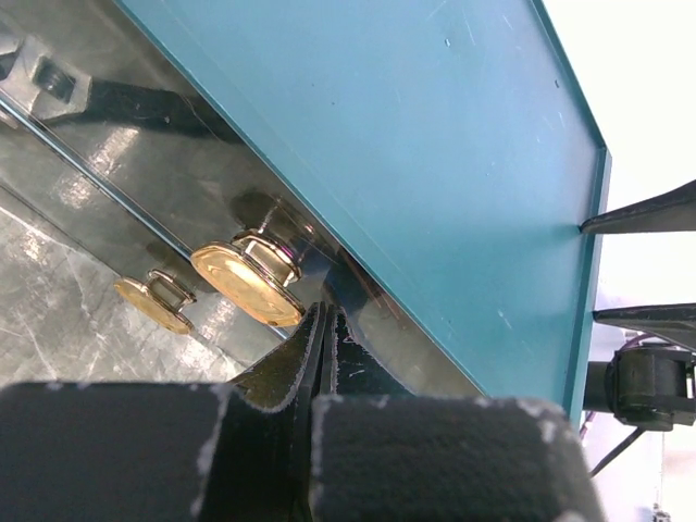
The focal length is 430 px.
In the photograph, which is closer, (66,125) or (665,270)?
(66,125)

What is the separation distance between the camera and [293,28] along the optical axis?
0.380 feet

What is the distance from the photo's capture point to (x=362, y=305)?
0.515 feet

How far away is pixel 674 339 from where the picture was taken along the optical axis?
23.1 cm

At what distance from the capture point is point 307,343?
0.10m

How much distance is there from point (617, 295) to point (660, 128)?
34.8 cm

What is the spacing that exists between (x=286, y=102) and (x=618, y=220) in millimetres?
207

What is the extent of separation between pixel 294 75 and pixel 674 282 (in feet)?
2.77

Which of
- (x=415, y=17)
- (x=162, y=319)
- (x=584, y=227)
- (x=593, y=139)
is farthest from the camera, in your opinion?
(x=593, y=139)

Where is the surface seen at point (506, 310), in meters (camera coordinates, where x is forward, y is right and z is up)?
(0.175, 0.066, -0.019)

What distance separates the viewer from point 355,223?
0.12 meters

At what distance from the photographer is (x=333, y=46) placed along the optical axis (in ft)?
0.41

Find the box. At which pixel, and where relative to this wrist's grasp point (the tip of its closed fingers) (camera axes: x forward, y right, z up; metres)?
(435,163), offset (0.005, 0.038, 0.054)

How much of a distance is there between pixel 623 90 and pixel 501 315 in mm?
538

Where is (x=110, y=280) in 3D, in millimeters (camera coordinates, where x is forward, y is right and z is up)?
(220, -123, -8)

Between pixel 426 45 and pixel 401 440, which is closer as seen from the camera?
pixel 401 440

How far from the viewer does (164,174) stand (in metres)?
0.14

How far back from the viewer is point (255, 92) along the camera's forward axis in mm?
103
